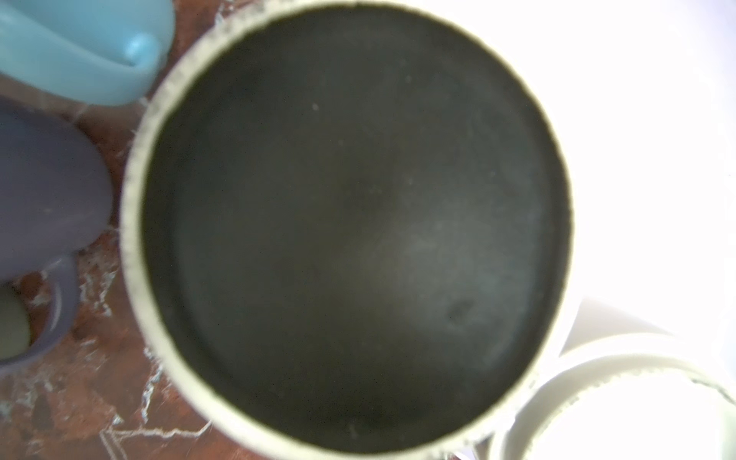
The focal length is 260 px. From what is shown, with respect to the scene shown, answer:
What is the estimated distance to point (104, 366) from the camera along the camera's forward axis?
0.17 m

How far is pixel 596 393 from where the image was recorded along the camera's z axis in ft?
0.24

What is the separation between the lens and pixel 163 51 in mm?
124

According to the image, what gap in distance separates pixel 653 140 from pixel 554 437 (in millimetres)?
154

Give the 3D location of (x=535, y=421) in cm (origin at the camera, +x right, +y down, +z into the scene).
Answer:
(5.0, 5.3, 7.6)

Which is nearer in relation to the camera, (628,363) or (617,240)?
(628,363)

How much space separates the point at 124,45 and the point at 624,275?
0.895 ft

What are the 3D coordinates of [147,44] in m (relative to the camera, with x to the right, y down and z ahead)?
(-0.095, -0.075, 0.112)

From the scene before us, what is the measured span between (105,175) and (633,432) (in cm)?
24.8

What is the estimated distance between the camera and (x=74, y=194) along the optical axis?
0.12m

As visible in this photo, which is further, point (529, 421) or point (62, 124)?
point (62, 124)

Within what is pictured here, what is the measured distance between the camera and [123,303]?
160 millimetres

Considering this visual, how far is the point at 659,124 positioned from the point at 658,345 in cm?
12.5

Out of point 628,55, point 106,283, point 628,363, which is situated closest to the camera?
point 628,363

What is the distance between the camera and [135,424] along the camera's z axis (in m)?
0.18

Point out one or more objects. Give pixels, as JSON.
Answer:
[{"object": "purple mug", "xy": [48, 186]}]

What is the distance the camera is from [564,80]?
0.13 metres

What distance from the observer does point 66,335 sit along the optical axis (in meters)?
0.17
